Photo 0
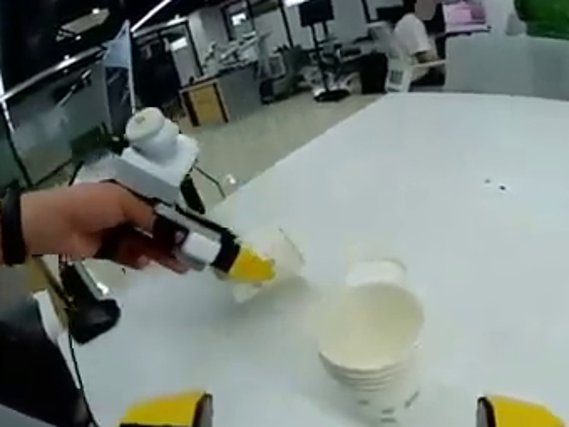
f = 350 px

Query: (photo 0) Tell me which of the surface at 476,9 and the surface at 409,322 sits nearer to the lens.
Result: It's the surface at 409,322.
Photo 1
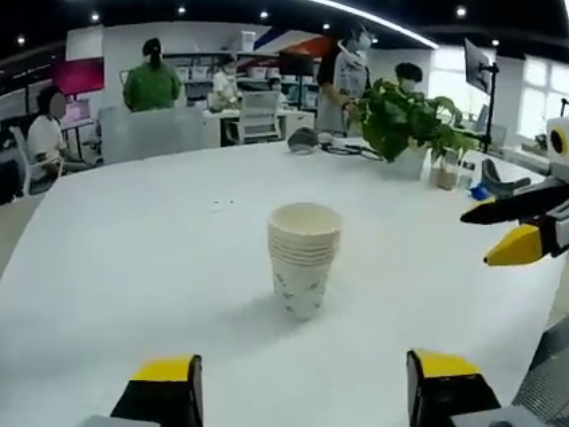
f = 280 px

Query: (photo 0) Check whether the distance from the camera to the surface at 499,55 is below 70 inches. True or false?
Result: true
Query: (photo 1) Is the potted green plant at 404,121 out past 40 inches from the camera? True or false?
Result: false
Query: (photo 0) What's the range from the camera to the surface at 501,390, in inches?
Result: About 8.9 inches from the camera.
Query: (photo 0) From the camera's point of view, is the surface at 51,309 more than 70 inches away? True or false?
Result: false
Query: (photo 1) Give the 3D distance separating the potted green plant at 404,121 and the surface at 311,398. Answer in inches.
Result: Around 29.3 inches, point to point.
